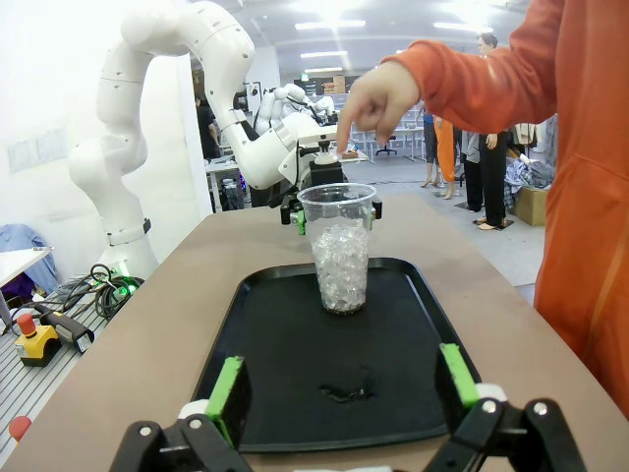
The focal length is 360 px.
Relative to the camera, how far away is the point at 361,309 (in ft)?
1.388

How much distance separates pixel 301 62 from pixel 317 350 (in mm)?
5594

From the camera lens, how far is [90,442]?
25.3 cm

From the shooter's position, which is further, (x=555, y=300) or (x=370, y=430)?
(x=555, y=300)

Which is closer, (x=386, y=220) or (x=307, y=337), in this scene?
(x=307, y=337)

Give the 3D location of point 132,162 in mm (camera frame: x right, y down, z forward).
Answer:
(-426, -206, 784)

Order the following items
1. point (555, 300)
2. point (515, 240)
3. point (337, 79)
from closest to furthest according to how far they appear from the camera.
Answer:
point (555, 300) → point (515, 240) → point (337, 79)

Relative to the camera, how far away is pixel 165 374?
1.139ft

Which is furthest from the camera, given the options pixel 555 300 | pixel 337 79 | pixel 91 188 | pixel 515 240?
pixel 337 79

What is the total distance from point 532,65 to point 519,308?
1.090 ft

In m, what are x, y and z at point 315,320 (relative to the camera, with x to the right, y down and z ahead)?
(0.009, 0.085, 0.413)

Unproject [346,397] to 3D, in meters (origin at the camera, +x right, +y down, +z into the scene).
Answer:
(0.033, 0.130, 0.291)

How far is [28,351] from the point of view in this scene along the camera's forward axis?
0.542 meters

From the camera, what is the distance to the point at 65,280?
2087 mm

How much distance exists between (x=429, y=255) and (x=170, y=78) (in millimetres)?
1711

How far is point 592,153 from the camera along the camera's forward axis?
0.281 m

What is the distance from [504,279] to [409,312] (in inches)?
5.98

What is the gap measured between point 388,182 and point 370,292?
4554 millimetres

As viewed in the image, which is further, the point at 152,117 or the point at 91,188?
the point at 152,117

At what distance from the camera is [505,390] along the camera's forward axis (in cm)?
26.1

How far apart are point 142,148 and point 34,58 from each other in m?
1.748

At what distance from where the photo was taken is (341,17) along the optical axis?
160.81 inches

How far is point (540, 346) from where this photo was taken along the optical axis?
296 mm
